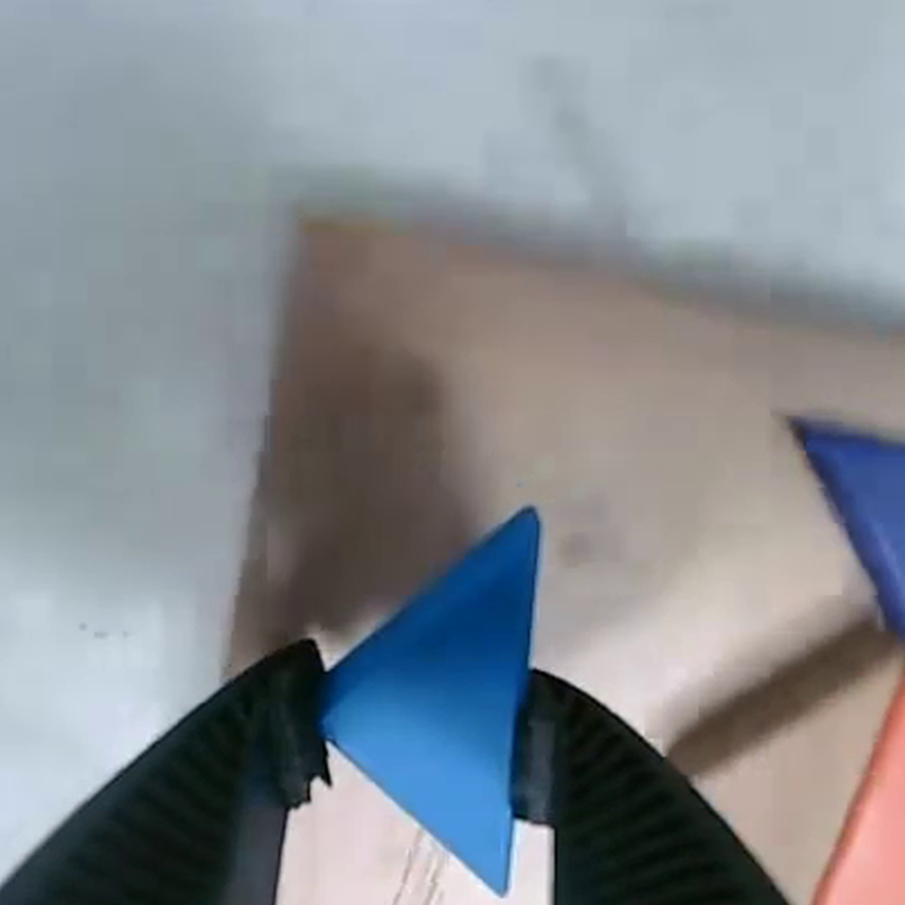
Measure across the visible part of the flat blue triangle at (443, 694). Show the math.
Actual span: about 2.3 cm
Endpoints: (323, 683), (525, 702)
Span in pixels = sqrt((525 - 323)^2 + (702 - 683)^2) = 203 px
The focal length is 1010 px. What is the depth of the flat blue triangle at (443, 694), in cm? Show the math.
Distance from the camera = focal length * actual span / span in pixels = 1010 * 2.3 / 203 = 11.4 cm
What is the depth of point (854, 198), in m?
0.117
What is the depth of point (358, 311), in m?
0.113
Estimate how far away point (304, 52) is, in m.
0.103
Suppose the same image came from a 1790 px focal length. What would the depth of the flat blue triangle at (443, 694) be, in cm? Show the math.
Distance from the camera = focal length * actual span / span in pixels = 1790 * 2.3 / 203 = 20.3 cm
